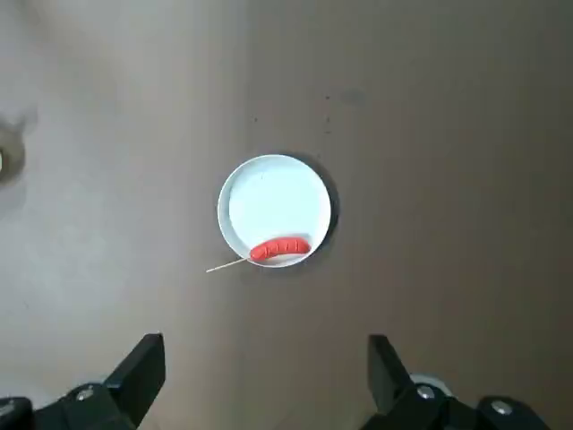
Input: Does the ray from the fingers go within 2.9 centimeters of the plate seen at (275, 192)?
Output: no
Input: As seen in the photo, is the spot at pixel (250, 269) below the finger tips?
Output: no
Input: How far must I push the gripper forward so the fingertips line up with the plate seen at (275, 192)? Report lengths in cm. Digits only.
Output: 42.9
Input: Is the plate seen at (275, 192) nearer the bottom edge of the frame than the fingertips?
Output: no
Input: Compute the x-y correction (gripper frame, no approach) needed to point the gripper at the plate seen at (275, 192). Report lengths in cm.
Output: left 1.4 / up 4.6
